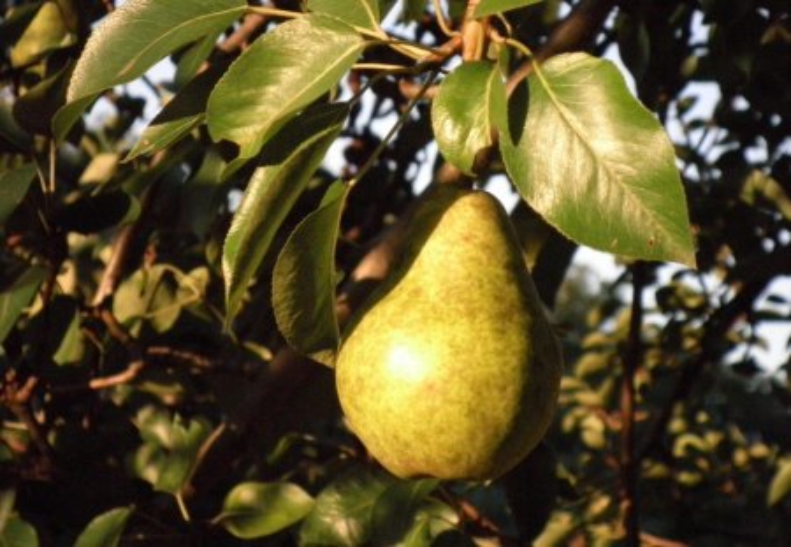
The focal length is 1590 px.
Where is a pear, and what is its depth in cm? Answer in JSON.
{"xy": [452, 347], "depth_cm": 49.8}
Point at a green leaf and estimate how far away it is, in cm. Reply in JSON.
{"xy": [275, 194], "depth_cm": 49.4}
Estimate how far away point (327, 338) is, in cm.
52.6
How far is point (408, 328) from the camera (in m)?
0.508
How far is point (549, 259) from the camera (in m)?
0.706
